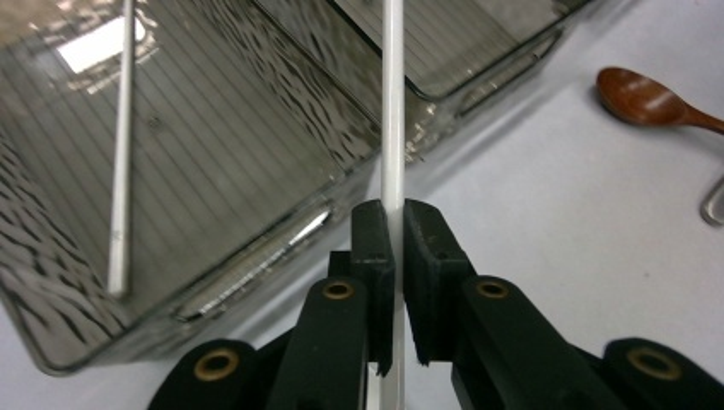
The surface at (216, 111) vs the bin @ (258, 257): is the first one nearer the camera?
no
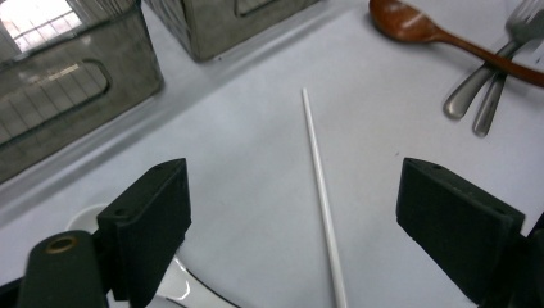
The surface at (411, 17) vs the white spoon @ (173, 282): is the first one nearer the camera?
no
